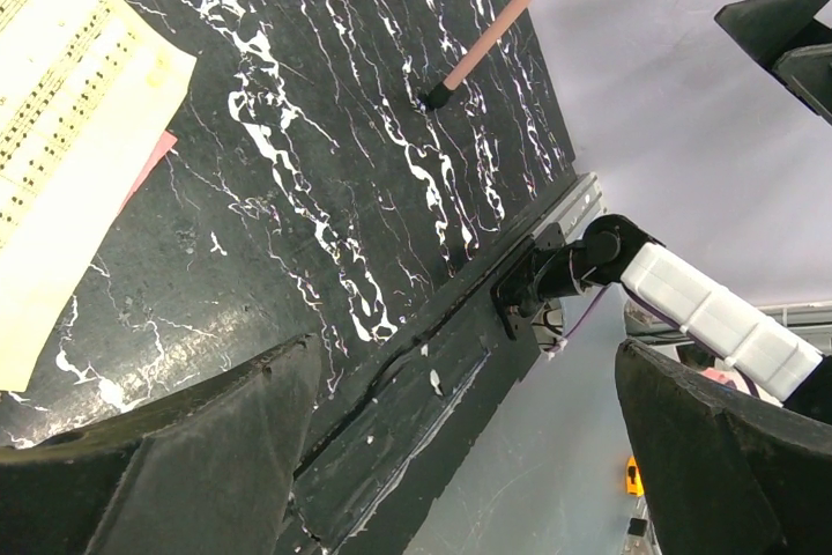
[request] How far does the arm still need to advance before the fingertips are even with the beige-pink tube at (490, 39)? (Unit: centimetres) Format: JSON
[reply] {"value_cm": 37.6}
[request] sideways offset the beige-pink tube at (490, 39) vs gripper
(Unit: centimetres) Format: JSON Use signs: + is right.
[reply] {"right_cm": 1.8}
